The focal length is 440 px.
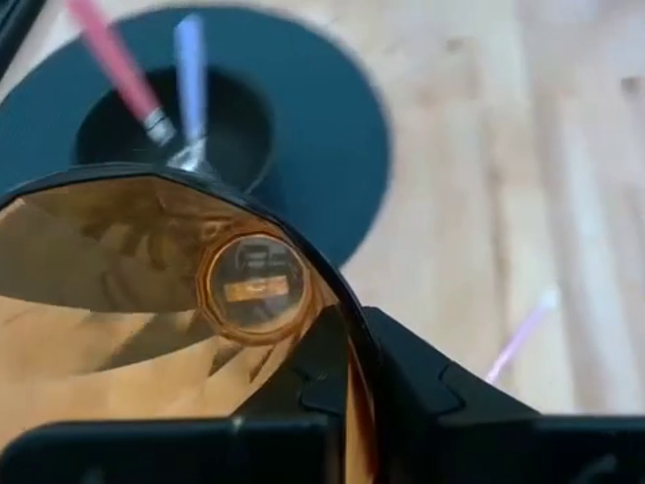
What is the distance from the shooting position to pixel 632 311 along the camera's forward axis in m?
0.326

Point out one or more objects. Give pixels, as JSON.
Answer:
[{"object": "cup", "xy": [117, 335]}]

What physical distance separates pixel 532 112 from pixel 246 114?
0.268 meters

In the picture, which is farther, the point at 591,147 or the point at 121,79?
the point at 591,147

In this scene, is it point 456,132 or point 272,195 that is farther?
point 456,132

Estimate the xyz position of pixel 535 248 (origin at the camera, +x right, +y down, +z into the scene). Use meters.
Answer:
(0.168, 0.005, 0.349)

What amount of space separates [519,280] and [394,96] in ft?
0.673

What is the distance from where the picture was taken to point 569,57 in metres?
0.446

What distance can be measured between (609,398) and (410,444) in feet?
0.989

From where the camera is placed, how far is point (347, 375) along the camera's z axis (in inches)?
2.80

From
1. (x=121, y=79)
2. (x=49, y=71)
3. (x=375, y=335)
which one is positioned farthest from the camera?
(x=49, y=71)

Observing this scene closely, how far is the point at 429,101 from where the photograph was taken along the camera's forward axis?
417 mm

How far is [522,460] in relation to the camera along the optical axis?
39 mm

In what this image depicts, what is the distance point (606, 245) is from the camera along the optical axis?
0.350m

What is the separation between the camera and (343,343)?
3.32 inches

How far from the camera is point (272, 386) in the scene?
0.066 metres

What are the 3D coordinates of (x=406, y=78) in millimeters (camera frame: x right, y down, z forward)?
(82, -160, 430)

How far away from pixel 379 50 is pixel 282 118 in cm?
13.4
